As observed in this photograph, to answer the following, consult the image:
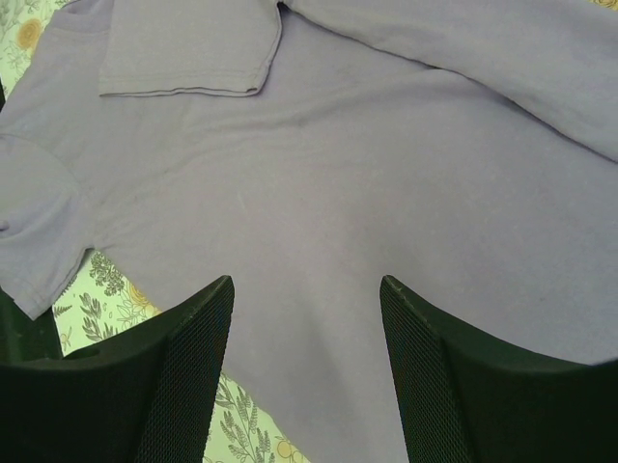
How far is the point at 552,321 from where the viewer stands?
0.769 feet

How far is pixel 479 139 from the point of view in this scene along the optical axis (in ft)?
0.875

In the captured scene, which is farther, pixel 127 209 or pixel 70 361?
pixel 127 209

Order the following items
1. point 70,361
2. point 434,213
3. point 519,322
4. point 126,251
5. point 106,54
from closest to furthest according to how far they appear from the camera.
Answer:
point 70,361, point 519,322, point 434,213, point 126,251, point 106,54

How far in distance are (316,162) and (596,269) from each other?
20.2cm

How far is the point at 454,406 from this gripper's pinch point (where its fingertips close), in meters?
0.082

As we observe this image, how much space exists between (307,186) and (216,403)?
0.184 metres

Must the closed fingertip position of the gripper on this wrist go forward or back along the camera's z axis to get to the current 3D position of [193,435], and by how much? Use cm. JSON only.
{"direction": "back", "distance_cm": 4.9}

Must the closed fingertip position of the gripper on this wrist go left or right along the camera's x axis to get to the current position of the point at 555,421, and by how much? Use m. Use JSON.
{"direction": "right", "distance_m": 0.033}

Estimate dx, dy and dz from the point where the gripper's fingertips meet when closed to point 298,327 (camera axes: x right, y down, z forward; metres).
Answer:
(-0.006, 0.049, 0.134)

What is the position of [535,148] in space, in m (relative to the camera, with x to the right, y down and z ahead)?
(0.153, -0.059, 0.255)

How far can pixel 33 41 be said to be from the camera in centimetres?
44.2

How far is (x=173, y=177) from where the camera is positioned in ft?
1.125

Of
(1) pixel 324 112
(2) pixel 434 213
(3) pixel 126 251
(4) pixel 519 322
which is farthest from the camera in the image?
(3) pixel 126 251

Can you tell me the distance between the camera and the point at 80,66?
1.329 feet

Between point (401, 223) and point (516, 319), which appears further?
point (401, 223)

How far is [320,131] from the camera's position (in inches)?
12.06

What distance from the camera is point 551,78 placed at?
257 mm

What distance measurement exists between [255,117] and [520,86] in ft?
0.673

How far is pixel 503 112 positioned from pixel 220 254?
0.784 ft

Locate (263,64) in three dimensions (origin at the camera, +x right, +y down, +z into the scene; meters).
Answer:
(-0.041, -0.151, 0.333)

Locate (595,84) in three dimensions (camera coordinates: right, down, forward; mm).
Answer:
(187, -99, 245)

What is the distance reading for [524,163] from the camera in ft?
0.837

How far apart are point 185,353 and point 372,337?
0.193 metres

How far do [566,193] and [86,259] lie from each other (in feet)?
1.312

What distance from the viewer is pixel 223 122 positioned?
33.6 centimetres

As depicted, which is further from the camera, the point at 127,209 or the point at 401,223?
the point at 127,209
